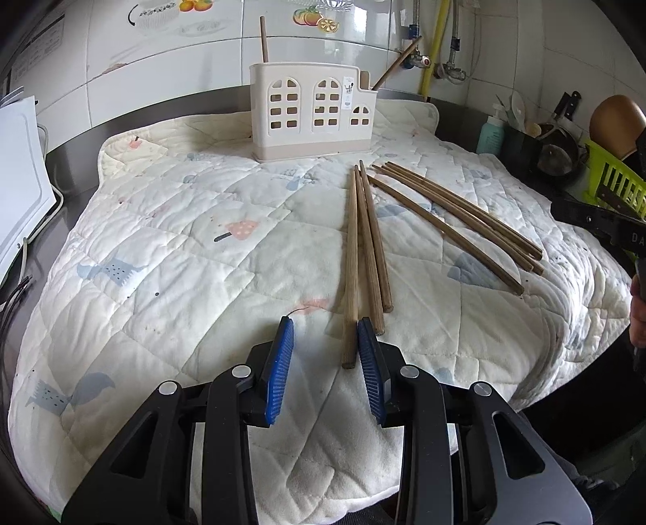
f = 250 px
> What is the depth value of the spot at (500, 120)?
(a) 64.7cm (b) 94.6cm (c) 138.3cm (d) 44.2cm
d
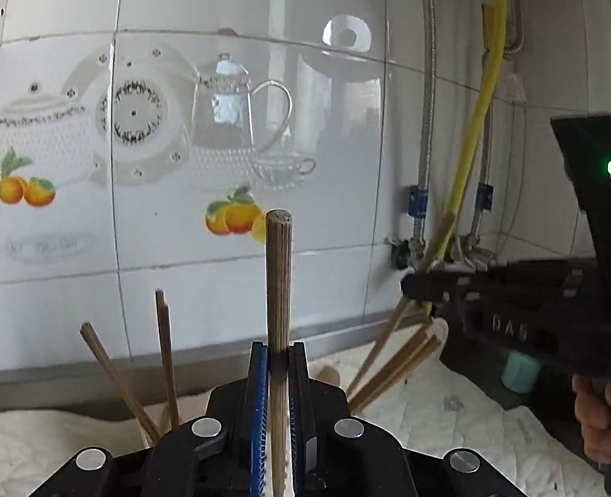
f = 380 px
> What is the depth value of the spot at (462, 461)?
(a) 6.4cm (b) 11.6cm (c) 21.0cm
a
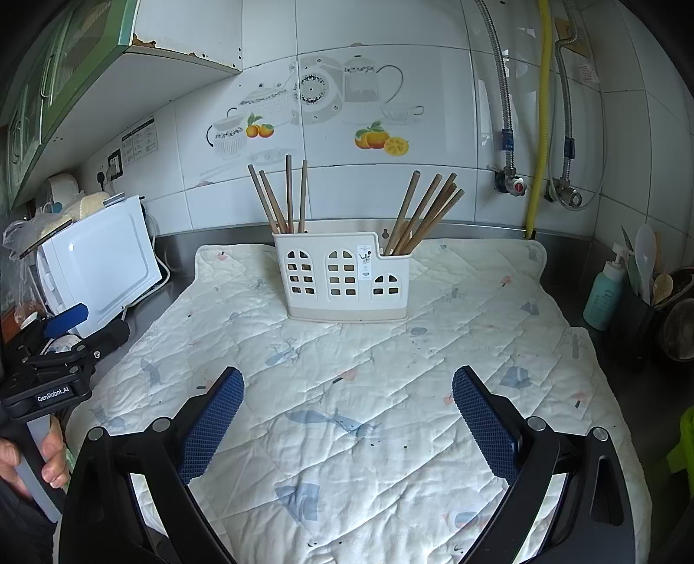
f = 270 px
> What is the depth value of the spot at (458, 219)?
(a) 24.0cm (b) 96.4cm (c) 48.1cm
c
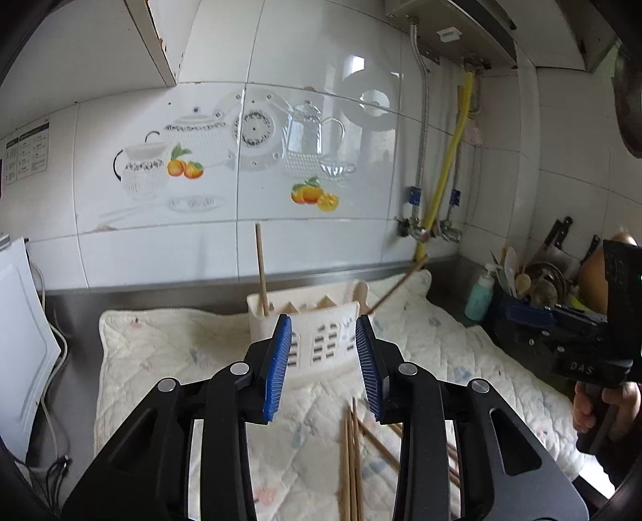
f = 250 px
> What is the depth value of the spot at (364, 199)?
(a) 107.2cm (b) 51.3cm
b
